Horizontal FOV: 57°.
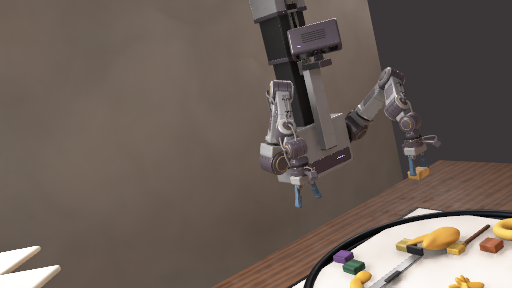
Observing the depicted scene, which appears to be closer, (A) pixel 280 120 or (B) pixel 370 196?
(A) pixel 280 120

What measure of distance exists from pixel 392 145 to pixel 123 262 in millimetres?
2171

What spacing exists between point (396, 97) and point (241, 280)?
0.911 m

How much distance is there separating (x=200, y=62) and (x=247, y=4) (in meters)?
0.493

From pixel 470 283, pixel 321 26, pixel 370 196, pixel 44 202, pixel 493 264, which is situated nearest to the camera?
pixel 470 283

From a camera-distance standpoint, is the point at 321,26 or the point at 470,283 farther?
the point at 321,26

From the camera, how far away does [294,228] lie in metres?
3.085

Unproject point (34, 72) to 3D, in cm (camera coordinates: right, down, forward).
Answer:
(-102.3, -33.0, 219.5)

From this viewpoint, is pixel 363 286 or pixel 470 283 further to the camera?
pixel 363 286

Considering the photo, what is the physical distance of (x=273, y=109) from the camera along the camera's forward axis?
5.611 feet

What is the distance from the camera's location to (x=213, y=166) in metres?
2.738

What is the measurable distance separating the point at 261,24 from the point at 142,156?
103.6cm

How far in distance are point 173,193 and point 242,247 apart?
573mm

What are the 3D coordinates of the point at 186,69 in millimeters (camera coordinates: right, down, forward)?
(-385, -413, 2634)

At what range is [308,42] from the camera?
1.674 m

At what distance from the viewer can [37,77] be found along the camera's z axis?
2203mm

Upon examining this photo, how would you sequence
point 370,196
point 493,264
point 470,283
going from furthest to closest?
point 370,196 → point 493,264 → point 470,283

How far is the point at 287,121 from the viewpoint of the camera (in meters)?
1.546

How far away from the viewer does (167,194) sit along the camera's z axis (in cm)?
257.8

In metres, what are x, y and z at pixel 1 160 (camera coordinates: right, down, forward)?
(-1.137, 0.074, 2.122)

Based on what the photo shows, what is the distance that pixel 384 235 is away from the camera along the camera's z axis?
1.863 metres

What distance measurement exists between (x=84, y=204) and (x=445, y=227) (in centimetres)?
164.6

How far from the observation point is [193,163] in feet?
8.743
